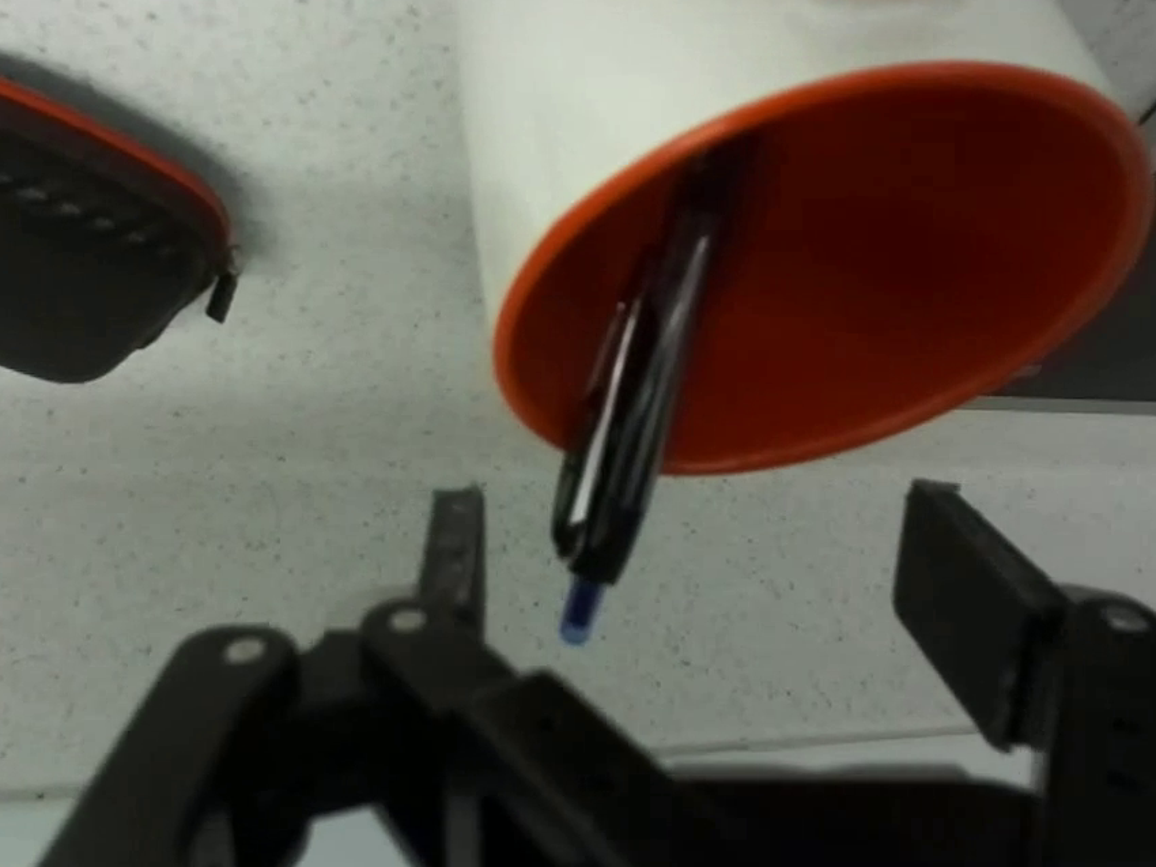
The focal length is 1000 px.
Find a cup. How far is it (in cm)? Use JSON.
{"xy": [660, 48], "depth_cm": 10.6}
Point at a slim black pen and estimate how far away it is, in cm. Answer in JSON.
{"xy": [652, 422], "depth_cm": 14.4}
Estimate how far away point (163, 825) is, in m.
0.087
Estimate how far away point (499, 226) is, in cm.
12.4
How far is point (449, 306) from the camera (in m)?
0.277
